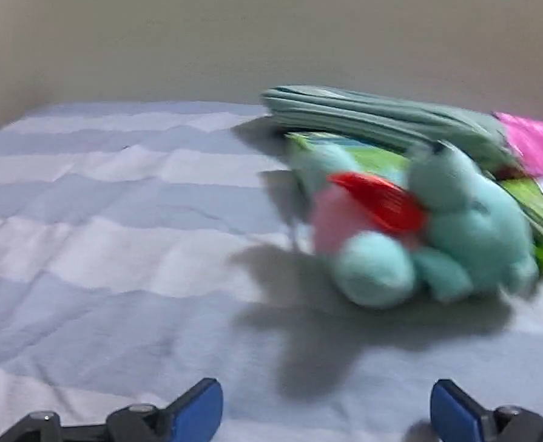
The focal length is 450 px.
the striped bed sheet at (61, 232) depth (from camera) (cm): 27.0
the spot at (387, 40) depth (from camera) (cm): 48.5
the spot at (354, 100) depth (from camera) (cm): 37.3
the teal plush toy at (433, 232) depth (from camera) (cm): 18.1
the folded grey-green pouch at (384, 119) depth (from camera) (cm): 33.6
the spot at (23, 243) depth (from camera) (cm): 25.5
